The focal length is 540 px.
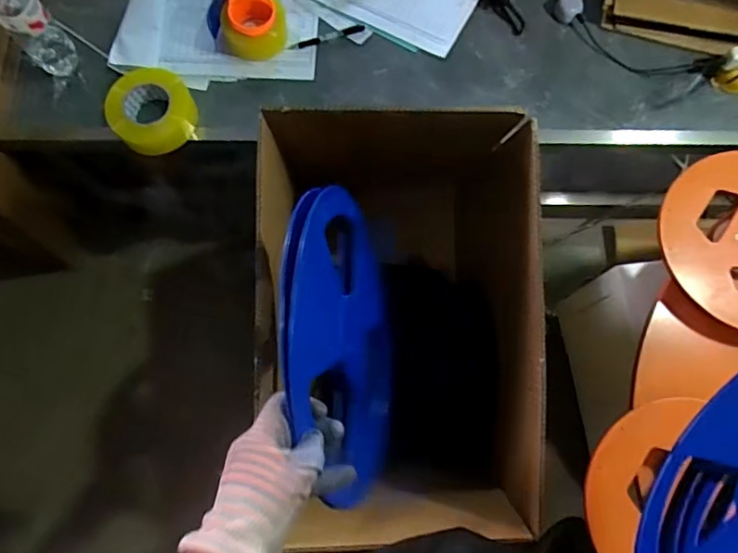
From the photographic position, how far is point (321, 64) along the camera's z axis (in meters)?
0.961

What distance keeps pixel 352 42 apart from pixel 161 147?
1.264 ft

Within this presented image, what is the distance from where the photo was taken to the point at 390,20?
38.91 inches

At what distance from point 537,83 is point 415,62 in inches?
8.49

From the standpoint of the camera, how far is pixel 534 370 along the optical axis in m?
0.723

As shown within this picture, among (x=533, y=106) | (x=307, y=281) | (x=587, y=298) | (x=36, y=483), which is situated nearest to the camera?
(x=307, y=281)

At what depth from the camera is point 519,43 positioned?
97.2cm

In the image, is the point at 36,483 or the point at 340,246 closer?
the point at 340,246

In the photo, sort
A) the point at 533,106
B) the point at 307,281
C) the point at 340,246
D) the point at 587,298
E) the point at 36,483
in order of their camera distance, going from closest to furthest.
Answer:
the point at 307,281 → the point at 340,246 → the point at 533,106 → the point at 587,298 → the point at 36,483

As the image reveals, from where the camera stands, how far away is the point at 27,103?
3.097 ft

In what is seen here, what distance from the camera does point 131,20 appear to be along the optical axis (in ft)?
3.126

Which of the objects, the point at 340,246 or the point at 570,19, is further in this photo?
the point at 570,19

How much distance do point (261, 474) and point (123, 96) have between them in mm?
757

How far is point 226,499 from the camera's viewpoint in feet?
1.315

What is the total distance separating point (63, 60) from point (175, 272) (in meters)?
0.510

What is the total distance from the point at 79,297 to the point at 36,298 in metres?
0.103

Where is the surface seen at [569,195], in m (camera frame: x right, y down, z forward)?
(0.494, -0.200, 1.344)

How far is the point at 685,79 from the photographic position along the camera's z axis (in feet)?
3.102

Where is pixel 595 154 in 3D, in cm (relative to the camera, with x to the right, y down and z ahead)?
(54.0, -29.1, 130.1)

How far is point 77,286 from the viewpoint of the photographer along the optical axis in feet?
4.310

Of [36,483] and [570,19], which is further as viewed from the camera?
[36,483]

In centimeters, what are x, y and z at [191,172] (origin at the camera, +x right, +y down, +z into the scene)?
(-37.7, -22.2, 114.7)

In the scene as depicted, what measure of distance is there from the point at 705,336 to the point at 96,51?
1.082 metres
